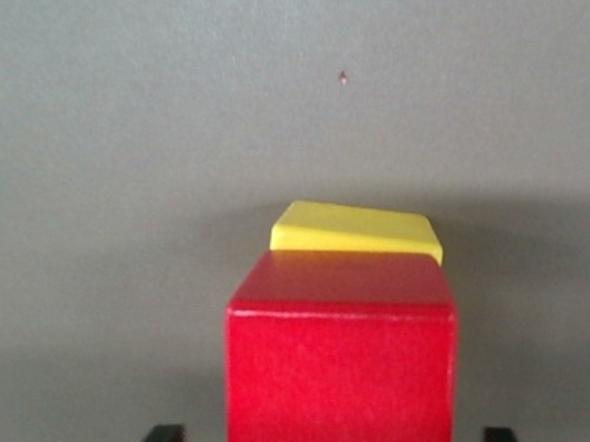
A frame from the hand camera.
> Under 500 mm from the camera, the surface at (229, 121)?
yes
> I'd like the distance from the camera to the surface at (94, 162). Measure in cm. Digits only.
22.8
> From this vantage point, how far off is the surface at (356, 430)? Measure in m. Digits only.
0.134
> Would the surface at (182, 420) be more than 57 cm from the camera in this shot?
no
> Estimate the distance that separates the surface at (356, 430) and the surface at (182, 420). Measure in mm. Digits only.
127
